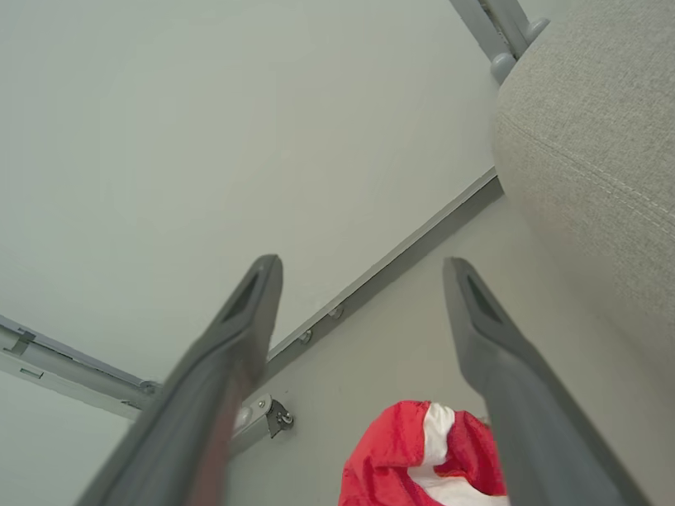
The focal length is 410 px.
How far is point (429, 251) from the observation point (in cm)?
87.5

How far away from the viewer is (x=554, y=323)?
1.832 feet

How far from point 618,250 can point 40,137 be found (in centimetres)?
78.0

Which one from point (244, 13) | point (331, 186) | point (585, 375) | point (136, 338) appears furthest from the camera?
point (136, 338)

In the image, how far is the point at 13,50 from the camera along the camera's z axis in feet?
1.908

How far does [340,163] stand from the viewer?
728mm

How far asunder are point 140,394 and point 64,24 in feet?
2.429

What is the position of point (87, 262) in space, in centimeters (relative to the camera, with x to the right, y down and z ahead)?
(-47.5, 1.7, 78.5)

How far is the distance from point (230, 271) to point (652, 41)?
72.7 cm

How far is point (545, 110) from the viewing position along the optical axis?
1.093ft

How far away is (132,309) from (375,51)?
68.4 centimetres

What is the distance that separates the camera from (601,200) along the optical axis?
266mm

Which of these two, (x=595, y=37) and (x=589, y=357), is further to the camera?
(x=589, y=357)

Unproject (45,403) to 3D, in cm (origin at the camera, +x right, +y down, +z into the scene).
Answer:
(-53.5, 27.6, 73.9)

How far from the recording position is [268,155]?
0.713 metres

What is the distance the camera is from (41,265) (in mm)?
776

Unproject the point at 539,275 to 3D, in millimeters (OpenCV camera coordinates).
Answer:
(316, 35, 626)

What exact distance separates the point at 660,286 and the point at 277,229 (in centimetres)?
64.0

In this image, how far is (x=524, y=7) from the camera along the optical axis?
0.611 m

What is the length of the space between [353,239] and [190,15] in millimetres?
451

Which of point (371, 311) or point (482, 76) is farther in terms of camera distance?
point (371, 311)

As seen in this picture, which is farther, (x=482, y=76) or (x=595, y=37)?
(x=482, y=76)

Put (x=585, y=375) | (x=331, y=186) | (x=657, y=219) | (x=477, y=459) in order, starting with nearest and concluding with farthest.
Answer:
(x=657, y=219) < (x=477, y=459) < (x=585, y=375) < (x=331, y=186)
